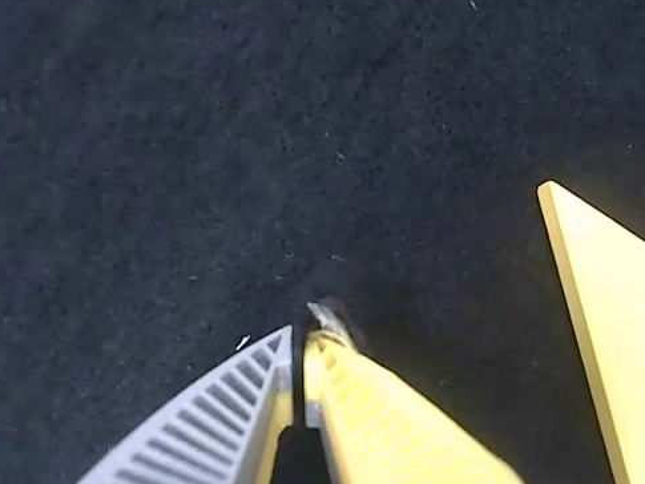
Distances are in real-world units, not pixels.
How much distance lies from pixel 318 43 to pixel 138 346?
0.293ft

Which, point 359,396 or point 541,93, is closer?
point 359,396

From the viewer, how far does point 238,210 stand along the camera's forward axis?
0.15 meters

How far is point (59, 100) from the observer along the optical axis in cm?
15.1

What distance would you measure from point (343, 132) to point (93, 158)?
62 mm

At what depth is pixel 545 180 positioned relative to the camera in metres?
0.16

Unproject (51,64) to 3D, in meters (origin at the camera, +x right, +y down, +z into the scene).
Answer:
(-0.067, -0.044, 0.152)

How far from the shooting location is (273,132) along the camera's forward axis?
0.508ft

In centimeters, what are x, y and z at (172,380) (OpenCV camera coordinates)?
(-3.5, 3.3, 14.2)

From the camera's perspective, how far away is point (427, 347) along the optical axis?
151mm

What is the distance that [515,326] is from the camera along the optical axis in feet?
0.51

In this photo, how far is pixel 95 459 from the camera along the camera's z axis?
5.41 inches

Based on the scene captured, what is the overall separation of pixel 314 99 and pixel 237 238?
0.04 metres

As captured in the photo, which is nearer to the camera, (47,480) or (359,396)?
(359,396)

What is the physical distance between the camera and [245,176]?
0.15 metres

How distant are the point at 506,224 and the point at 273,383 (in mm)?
79

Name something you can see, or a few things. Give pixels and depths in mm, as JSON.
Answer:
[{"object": "yellow triangle", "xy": [640, 355], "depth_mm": 150}]
